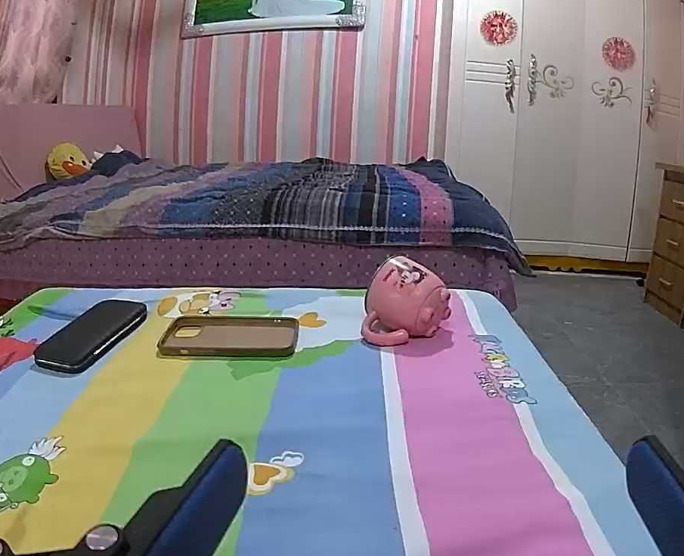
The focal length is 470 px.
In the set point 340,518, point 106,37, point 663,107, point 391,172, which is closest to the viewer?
point 340,518

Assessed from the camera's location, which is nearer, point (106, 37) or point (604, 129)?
point (604, 129)

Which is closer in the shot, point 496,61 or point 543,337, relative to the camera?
point 543,337

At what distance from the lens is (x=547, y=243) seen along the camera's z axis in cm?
256.0

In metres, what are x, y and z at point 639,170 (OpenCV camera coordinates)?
(1.771, -0.691, 2.367)

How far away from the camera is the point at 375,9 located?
2.850m

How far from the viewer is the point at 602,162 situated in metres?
2.389

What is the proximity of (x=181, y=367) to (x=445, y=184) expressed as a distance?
1394 millimetres

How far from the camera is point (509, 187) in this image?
2.504 meters

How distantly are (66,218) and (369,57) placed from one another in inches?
91.38

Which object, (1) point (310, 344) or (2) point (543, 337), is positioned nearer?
(1) point (310, 344)

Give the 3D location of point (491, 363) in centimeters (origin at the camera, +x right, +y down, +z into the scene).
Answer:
(14.3, 8.3, 42.8)

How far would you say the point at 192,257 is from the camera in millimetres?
1284

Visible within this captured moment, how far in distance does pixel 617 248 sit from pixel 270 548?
2878mm

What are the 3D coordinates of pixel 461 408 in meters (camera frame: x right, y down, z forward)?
(0.095, 0.107, 0.360)

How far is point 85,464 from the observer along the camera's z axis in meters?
0.290

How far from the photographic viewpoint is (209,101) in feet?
10.288

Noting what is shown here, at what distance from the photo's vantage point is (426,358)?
1.471ft

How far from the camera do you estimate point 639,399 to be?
1191 millimetres

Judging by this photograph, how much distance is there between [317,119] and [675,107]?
2.390 m

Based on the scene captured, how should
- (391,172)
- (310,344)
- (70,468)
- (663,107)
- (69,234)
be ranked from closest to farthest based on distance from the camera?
(70,468) < (310,344) < (69,234) < (391,172) < (663,107)

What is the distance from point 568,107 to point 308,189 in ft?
5.977

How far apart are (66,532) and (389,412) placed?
0.263 m
